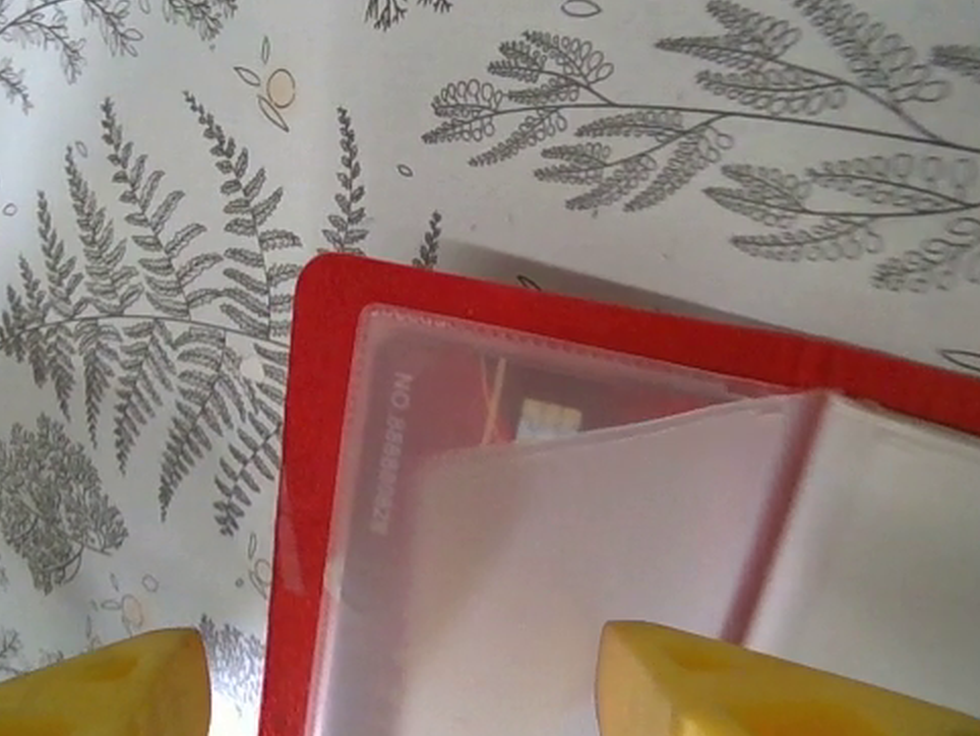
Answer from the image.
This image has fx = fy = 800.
Q: To nest the credit card located at x=533, y=413 onto the red wallet located at x=328, y=383, which horizontal direction must the credit card located at x=533, y=413 move as the camera sees it: left or right? Return JSON.
A: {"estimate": "left"}
Q: Scanning the photo from left to right, which object comes up first: the pale pocket leaf located at x=572, y=586 or the red wallet located at x=328, y=383? Return JSON.
A: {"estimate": "the red wallet"}
Q: Rejecting the object shown lower in the frame, which of the pale pocket leaf located at x=572, y=586 or the credit card located at x=533, y=413 would be chosen? Return JSON.
A: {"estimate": "the credit card"}
Q: Compared with the credit card located at x=533, y=413, does the pale pocket leaf located at x=572, y=586 have more room between it and the photo's top edge? Return JSON.
A: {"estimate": "yes"}
